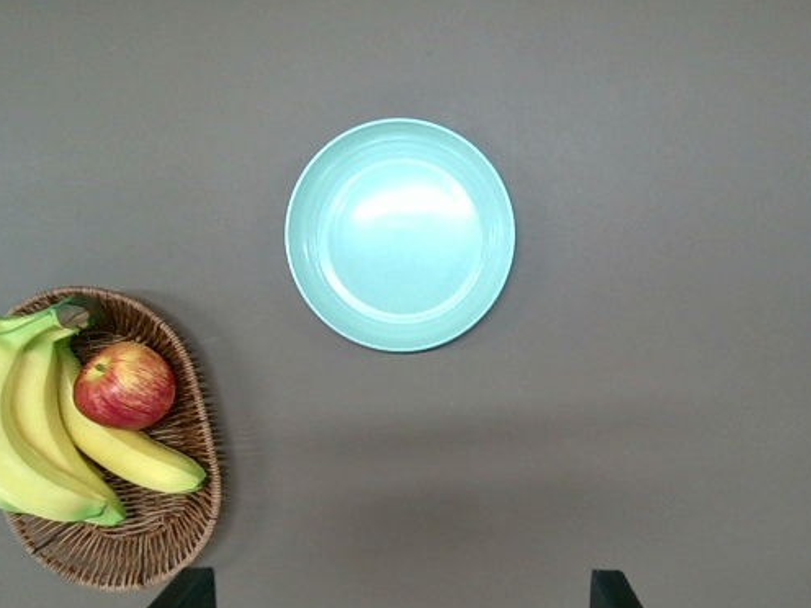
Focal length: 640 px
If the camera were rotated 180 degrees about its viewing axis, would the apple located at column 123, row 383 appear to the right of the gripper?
yes
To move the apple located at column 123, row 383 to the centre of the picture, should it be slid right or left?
right
